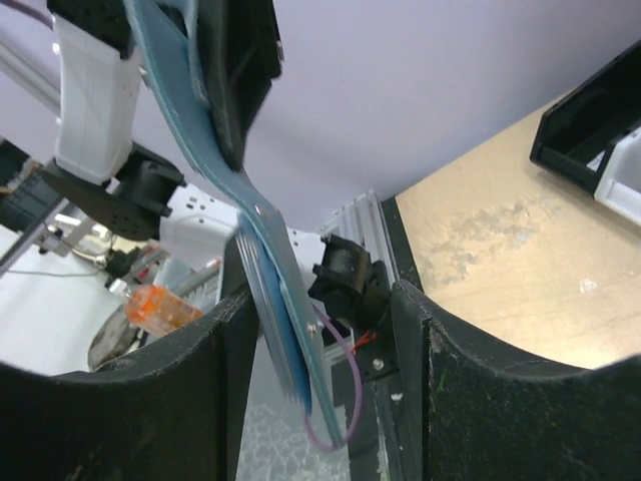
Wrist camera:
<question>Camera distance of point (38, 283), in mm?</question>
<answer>About 2554 millimeters from the camera.</answer>
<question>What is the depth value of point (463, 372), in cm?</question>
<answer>It's roughly 7.1 centimeters from the lens.</answer>
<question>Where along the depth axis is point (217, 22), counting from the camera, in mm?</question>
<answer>About 159 millimeters from the camera.</answer>
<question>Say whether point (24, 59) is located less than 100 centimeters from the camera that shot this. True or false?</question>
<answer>true</answer>
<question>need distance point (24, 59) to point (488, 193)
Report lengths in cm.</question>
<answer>73.6 centimeters or so.</answer>
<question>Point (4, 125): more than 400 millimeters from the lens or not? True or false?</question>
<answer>true</answer>
